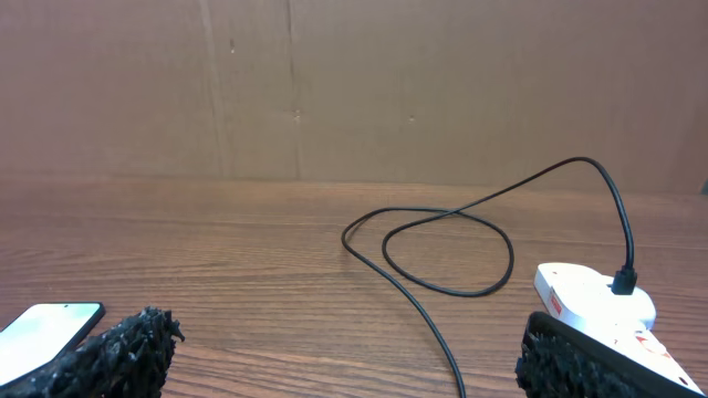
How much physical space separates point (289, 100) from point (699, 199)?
0.67 meters

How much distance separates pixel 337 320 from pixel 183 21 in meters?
0.52

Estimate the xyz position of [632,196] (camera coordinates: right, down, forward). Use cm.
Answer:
(44.9, -0.2, 56.7)

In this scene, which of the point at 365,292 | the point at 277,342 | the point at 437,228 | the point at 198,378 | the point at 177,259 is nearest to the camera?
the point at 198,378

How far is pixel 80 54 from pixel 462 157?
67.7cm

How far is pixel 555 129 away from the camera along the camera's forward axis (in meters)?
0.56

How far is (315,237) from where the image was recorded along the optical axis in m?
0.48

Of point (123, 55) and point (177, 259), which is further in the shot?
point (123, 55)

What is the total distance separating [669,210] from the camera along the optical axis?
0.52 metres

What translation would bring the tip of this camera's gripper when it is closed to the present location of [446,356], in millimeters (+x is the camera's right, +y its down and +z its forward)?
(82, 101, 210)

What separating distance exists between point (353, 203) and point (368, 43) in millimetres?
247

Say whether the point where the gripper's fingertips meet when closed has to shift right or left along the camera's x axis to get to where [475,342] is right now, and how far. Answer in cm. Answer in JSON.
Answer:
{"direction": "right", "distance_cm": 11.0}

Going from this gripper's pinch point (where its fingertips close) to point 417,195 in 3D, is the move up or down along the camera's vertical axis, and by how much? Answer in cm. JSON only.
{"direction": "up", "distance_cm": 3.9}

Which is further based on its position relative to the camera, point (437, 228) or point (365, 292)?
point (437, 228)

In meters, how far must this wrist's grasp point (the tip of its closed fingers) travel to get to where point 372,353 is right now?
0.24

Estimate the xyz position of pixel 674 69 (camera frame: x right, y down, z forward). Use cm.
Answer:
(46.3, -18.4, 51.0)

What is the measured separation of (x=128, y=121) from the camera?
2.136 feet

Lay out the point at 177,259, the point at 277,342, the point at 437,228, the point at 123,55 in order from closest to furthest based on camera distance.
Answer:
the point at 277,342 → the point at 177,259 → the point at 437,228 → the point at 123,55

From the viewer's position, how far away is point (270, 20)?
1.812ft

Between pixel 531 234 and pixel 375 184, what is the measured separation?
0.860ft

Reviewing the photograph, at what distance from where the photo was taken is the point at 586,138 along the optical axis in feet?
1.85

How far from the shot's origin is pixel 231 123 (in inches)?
24.72

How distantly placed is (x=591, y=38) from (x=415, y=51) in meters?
0.25

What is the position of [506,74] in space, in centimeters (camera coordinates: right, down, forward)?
(23.5, -18.6, 54.0)

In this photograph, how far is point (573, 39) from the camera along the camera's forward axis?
51.0cm

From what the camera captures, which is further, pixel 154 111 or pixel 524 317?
pixel 154 111

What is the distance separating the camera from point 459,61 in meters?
0.54
